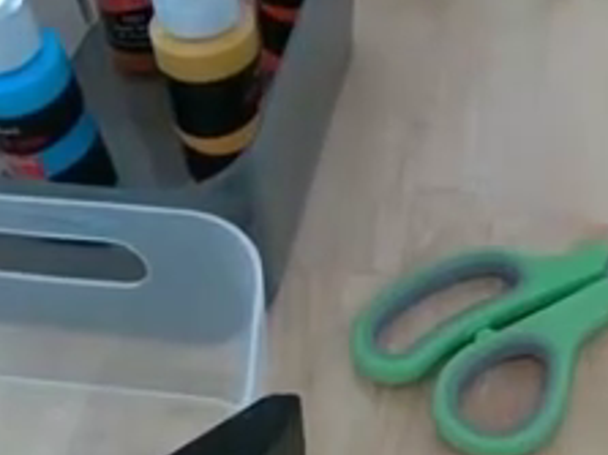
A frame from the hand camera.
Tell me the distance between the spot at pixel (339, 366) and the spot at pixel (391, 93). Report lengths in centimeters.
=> 14.0 cm
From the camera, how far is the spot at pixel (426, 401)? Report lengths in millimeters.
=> 283 mm
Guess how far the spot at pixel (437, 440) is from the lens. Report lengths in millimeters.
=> 274 mm
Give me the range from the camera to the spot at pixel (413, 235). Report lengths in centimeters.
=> 33.0 cm
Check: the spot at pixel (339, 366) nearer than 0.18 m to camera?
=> no
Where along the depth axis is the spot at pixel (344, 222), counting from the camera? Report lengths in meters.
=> 0.339 m
